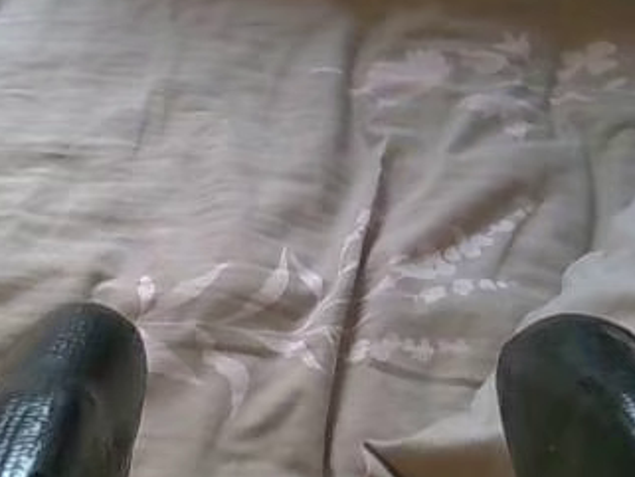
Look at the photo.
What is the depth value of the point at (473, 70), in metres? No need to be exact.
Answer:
Close to 0.56 metres.
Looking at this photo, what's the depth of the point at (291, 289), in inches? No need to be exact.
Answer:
It's about 17 inches away.
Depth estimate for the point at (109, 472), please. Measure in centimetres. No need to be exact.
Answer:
8 centimetres.
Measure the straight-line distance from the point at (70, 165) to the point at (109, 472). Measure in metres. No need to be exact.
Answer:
Close to 0.43 metres.
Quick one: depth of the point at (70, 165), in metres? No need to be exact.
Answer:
Close to 0.48 metres.
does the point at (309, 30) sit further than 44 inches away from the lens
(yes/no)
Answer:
No.
